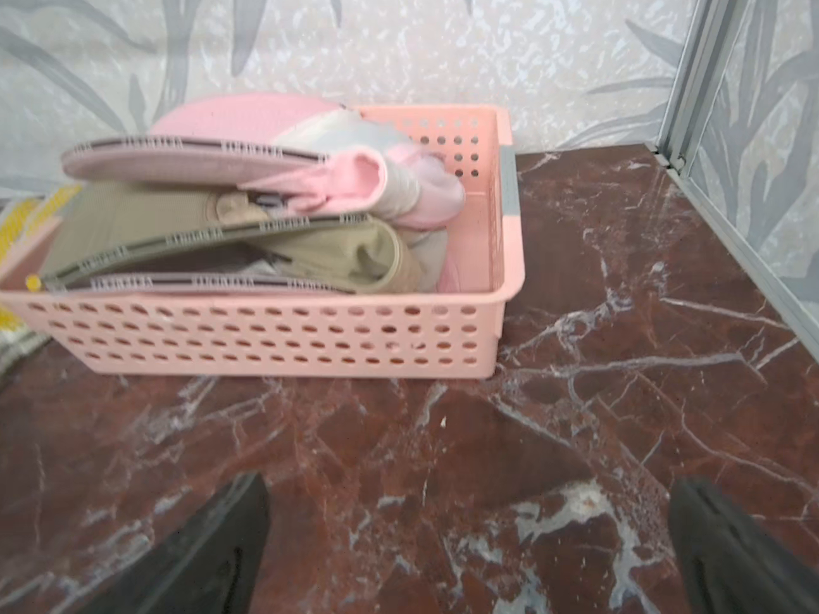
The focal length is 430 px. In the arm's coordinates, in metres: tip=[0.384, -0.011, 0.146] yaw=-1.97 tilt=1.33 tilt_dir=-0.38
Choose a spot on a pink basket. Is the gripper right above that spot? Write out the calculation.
Pink basket: at (405, 334)
Spot straight below the gripper: below the picture
Gap right in the picture ≈ -0.041 m
Gap up in the picture ≈ 0.114 m
Picture right, in the arm's axes = (cos(yaw), sin(yaw)) = (cos(-1.97), sin(-1.97)) = (-0.389, -0.921)
Picture up, in the arm's axes = (-sin(yaw), cos(yaw)) = (0.921, -0.389)
Move = gap right × picture right + gap up × picture up = -0.041 × (-0.389, -0.921) + 0.114 × (0.921, -0.389) = (0.121, -0.007) m
New position = tip + move = (0.384, -0.011) + (0.121, -0.007) = (0.505, -0.018) m
Distance to move = √(0.121² + (-0.007)²) = 0.121 m
Lined up (within 0.02 m)? 0.121 ≥ 0.02, so no
